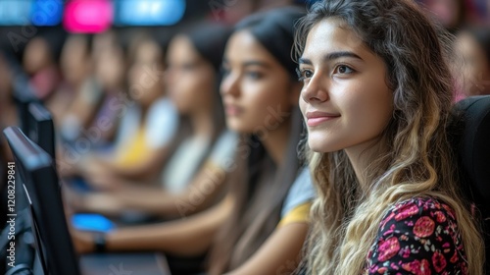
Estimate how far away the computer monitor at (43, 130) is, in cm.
149.1
